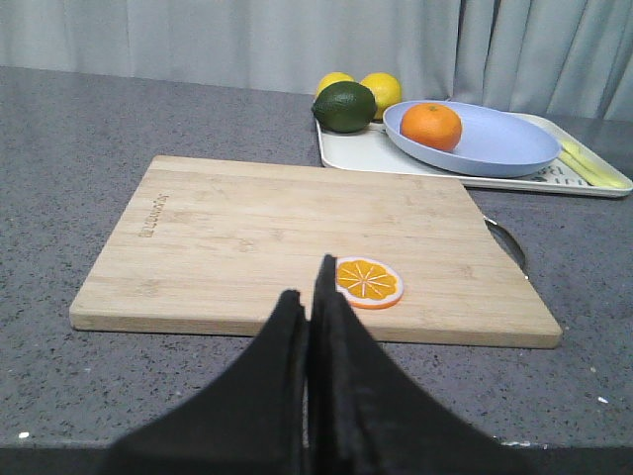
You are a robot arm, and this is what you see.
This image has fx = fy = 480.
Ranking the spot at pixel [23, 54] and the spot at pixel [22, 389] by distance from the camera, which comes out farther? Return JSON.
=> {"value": "spot at pixel [23, 54]"}
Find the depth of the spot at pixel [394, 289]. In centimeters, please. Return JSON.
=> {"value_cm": 35.3}
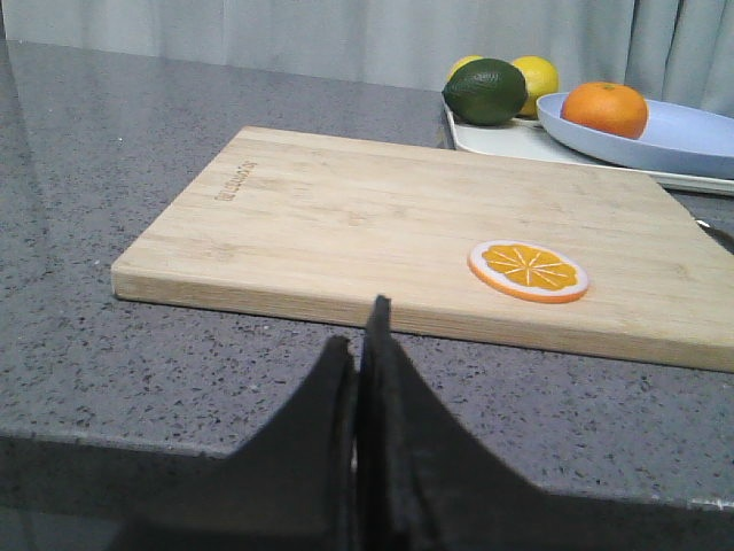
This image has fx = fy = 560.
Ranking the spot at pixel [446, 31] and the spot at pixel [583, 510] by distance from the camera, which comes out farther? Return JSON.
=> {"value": "spot at pixel [446, 31]"}
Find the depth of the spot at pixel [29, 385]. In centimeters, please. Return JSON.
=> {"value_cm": 20.6}
